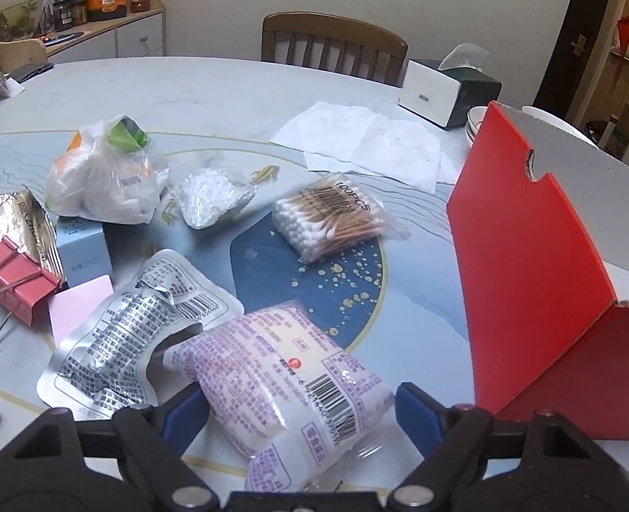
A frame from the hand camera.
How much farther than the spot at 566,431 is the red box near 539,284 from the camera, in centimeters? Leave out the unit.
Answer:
8.5
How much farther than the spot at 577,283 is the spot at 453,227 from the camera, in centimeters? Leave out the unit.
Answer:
17.1
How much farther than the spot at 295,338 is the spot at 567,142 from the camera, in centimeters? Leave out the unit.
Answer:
11.3
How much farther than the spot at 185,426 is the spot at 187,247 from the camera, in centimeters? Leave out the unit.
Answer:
12.9
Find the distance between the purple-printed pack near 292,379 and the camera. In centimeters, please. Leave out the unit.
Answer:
12.5
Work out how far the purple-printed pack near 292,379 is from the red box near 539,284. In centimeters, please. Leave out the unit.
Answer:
12.2
